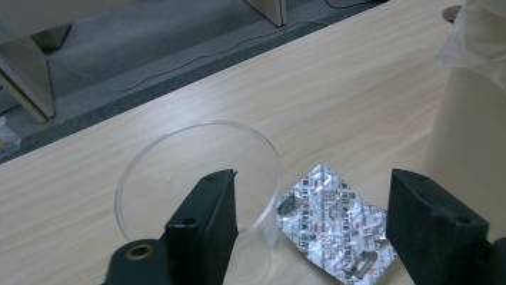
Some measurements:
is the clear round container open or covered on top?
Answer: open on top
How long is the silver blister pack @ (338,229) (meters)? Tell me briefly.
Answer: 0.078 metres.
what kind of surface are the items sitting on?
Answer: They're on a light wood-grain tabletop or desk.
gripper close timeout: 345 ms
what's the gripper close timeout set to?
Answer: 345 ms
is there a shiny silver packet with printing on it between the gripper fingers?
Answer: Yes, a printed silver packet is lying between the fingers.
